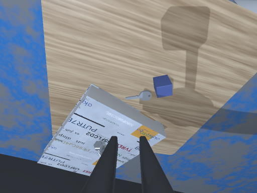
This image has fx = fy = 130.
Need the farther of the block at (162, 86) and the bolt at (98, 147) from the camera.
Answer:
That would be the bolt.
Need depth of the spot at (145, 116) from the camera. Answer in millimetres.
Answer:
Roughly 253mm from the viewpoint.
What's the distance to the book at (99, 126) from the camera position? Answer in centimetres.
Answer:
Maybe 22.3cm.
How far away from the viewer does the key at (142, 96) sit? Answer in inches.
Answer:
The camera is 8.7in from the key at (142, 96).
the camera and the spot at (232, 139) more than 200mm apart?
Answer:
Yes.
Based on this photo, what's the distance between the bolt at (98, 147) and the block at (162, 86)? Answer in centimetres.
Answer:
roughly 16.1cm
